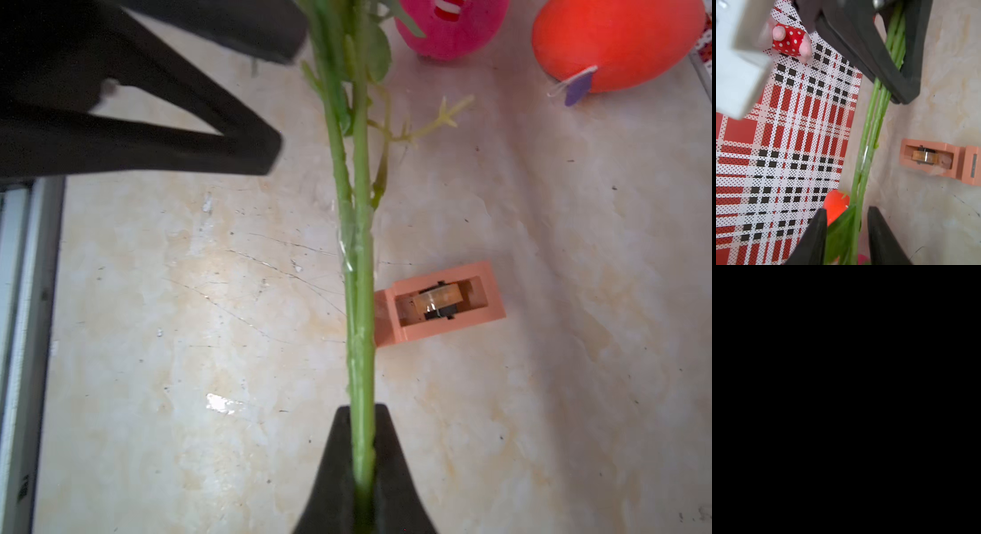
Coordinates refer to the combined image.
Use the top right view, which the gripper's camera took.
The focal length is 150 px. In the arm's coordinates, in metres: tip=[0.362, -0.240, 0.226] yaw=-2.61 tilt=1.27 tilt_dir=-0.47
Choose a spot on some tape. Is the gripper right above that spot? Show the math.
Tape: pixel (948, 163)
Spot straight below the gripper: (850, 215)
Offset right in the image ≈ -0.020 m (measured parallel to the ground, though from here the point appears right of the landing spot)
Offset up in the image ≈ 0.061 m
Image right, in the arm's axes = (cos(yaw), sin(yaw)) = (cos(-2.61), sin(-2.61)) = (-0.862, -0.507)
Image up, in the arm's axes = (-sin(yaw), cos(yaw)) = (0.507, -0.862)
Move = offset right × image right + offset up × image up = -0.020 × (-0.862, -0.507) + 0.061 × (0.507, -0.862) = (0.048, -0.042) m
Goal = tip + move = (0.362, -0.240) + (0.048, -0.042) = (0.410, -0.282) m
Distance to move = √(0.048² + (-0.042)²) = 0.064 m
Lined up (within 0.02 m)? 0.064 ≥ 0.02, so no
